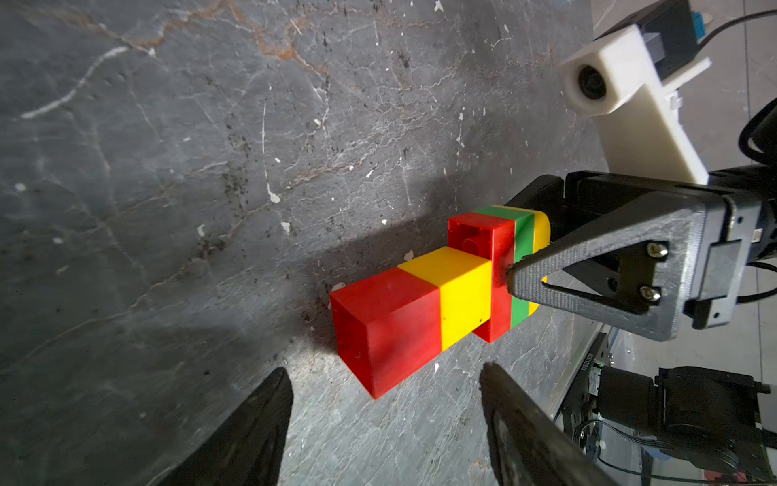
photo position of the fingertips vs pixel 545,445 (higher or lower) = higher
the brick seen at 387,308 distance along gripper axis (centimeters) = 2
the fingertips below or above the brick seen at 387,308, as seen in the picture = below
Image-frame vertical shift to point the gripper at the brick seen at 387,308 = up
